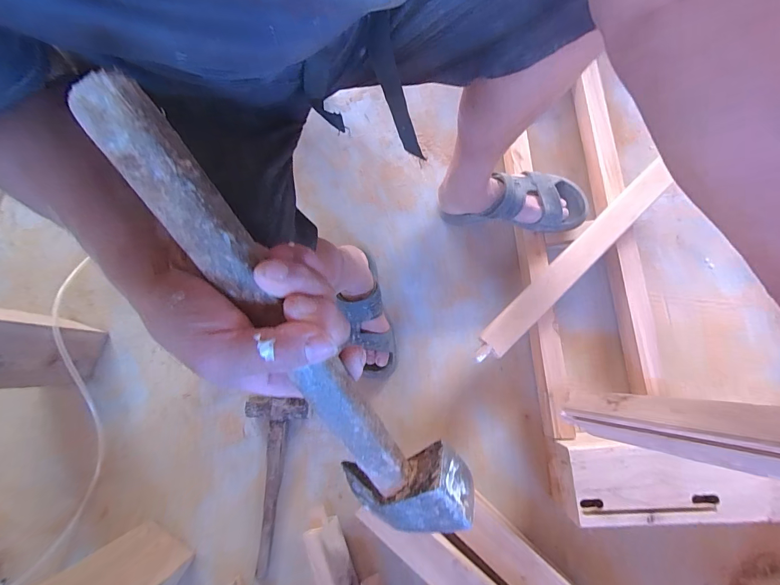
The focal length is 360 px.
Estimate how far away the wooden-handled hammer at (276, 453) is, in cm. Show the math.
Edge pixels: (262, 396), (262, 582)
Real size across the line of sight: about 35.0 cm
Apparent size = 582 - 396 = 186 px
Distance = focal length * real size / apparent size = 360 * 35.0 / 186 = 67.7 cm
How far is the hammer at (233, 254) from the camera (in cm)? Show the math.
Edge pixels: (72, 87), (456, 532)
Real size across the line of sight: about 34.8 cm
Apparent size = sqrt((456 - 72)^2 + (532 - 87)^2) = 588 px
Distance = focal length * real size / apparent size = 360 * 34.8 / 588 = 21.3 cm
